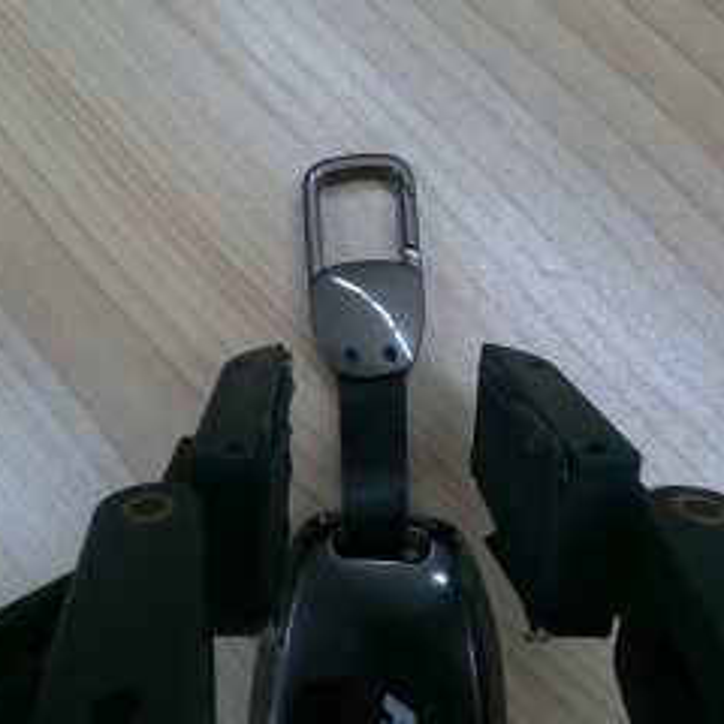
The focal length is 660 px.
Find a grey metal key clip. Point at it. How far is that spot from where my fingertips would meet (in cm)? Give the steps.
Where the fingertips would meet: at (379, 411), depth ~ 11.2 cm
Grey metal key clip: at (366, 294), depth ~ 11.7 cm
Ahead = object depth - fingertip depth = 11.7 - 11.2 = 0.5 cm
Right of the fingertips ~ -0.2 cm
Down from the fingertips ~ -2.1 cm
Total distance = sqrt(ahead**2 + right**2 + down**2) = sqrt(0.5**2 + (-0.2)**2 + (-2.1)**2) = 2.2 cm
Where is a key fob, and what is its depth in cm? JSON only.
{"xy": [378, 644], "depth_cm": 10.1}
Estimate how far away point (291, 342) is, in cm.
12.7
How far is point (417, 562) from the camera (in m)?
0.10
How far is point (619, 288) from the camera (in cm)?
12.2
